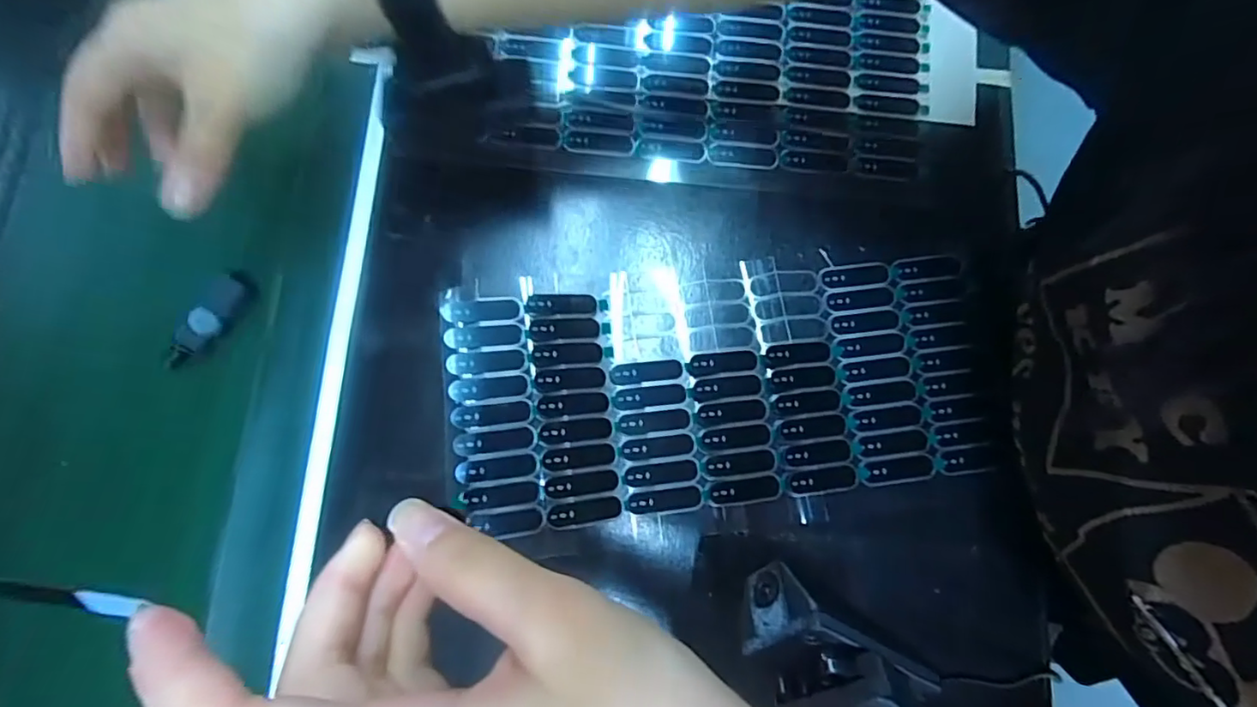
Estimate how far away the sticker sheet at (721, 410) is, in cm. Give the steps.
Endpoints: (447, 418), (980, 344)
Actual span: about 27.5 cm
Apparent span = sqrt((980 - 447)^2 + (418 - 344)^2) = 538 px
Focal length: about 570 px
Distance = focal length * actual span / apparent span = 570 * 27.5 / 538 = 29.1 cm
